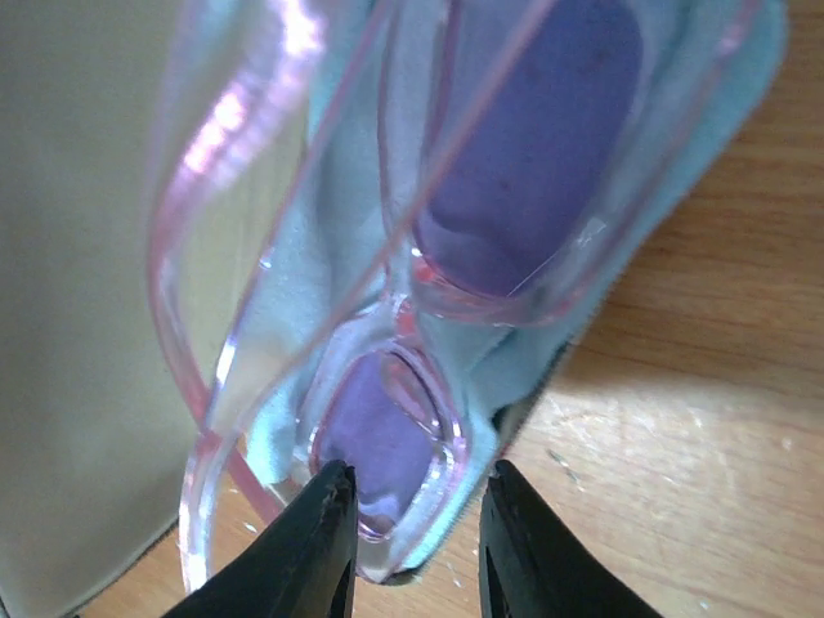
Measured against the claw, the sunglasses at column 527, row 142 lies right.
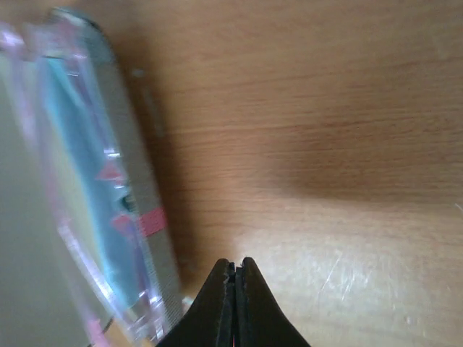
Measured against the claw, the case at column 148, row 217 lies left.
